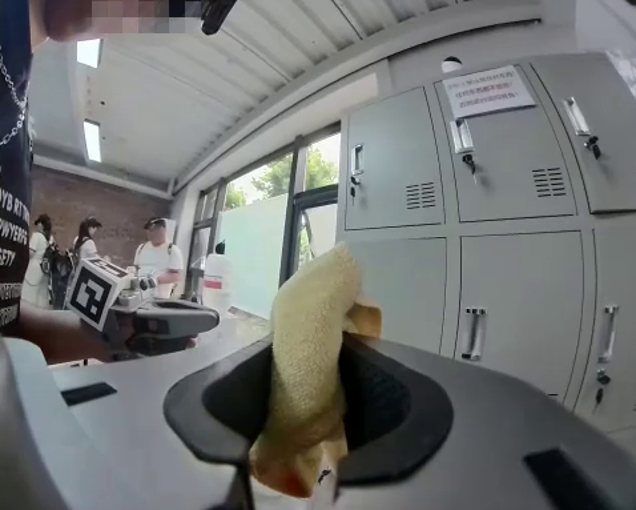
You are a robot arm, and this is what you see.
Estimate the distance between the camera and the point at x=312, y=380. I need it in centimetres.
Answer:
8.3
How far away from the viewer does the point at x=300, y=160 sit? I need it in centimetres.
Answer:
178.9
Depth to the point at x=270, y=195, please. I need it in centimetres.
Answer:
214.4
